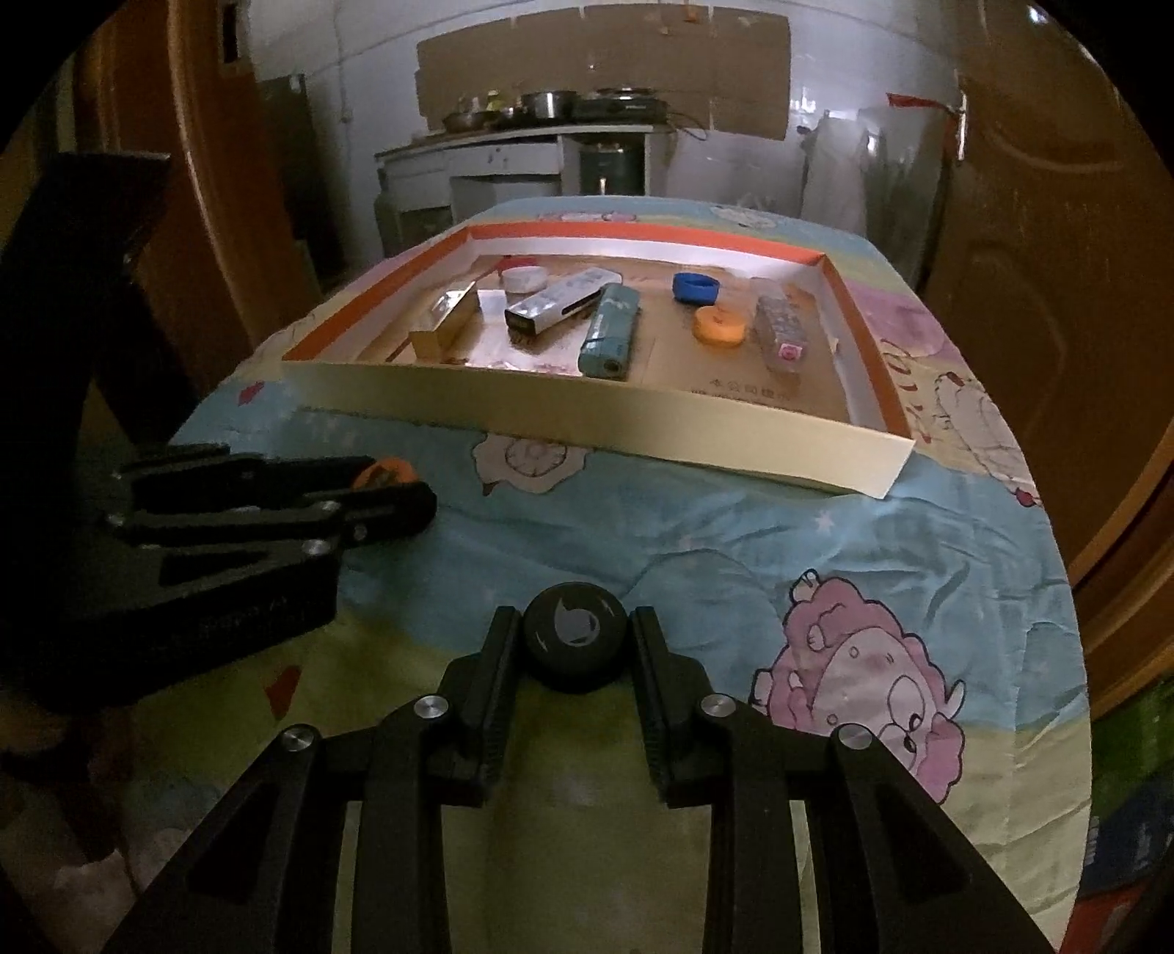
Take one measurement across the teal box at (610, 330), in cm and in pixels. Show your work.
Actual span ≈ 2.2 cm
Endpoints: (589, 327), (633, 335)
Span in pixels = √((633 - 589)² + (335 - 327)²) = 45 px
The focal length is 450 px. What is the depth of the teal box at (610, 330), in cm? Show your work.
Depth = focal length · actual span / span in pixels = 450 · 2.2 / 45 = 22.0 cm
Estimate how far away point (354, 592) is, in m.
0.141
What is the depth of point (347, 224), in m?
2.158
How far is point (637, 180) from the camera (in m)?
1.385
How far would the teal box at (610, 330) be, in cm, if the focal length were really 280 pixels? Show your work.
Depth = focal length · actual span / span in pixels = 280 · 2.2 / 45 = 13.7 cm
